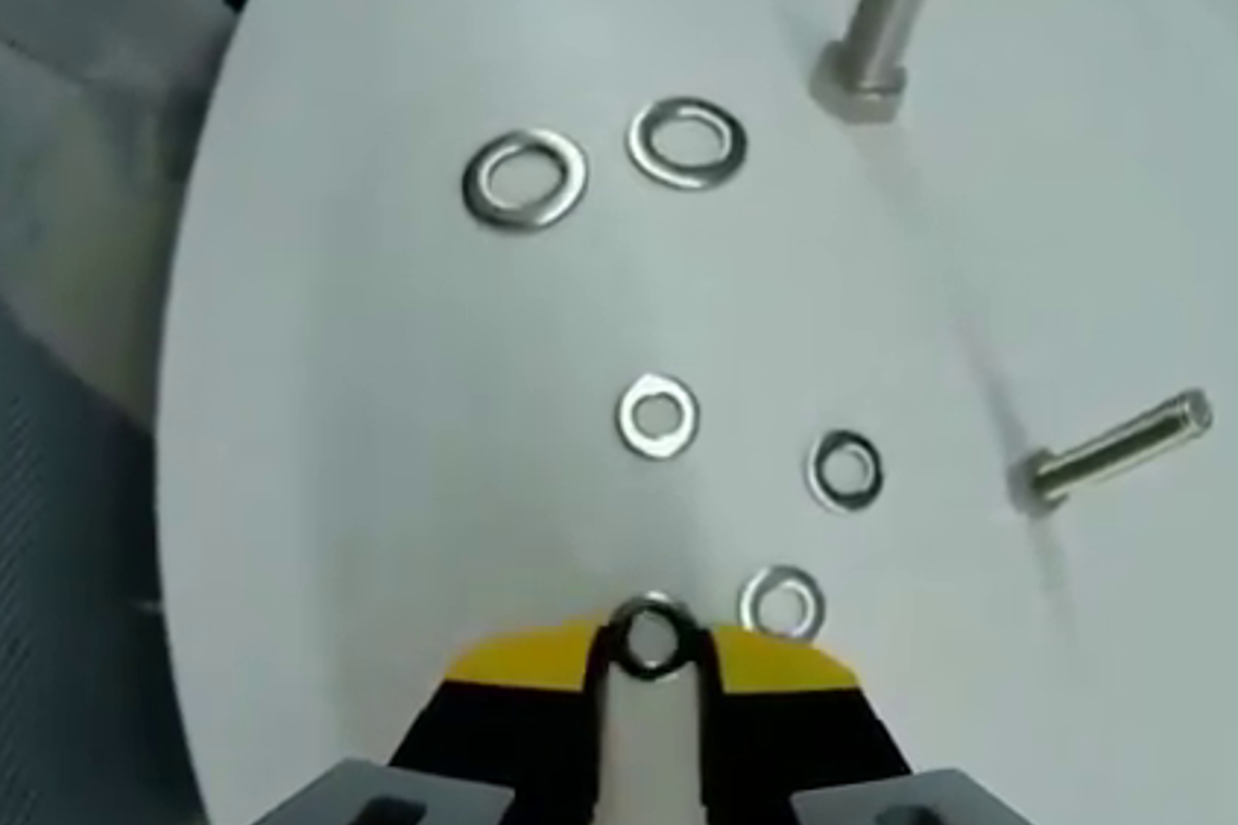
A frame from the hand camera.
- the small washer @ 677,109_width: 3.5 centimetres
- measured depth of the small washer @ 677,109: 17.7 centimetres
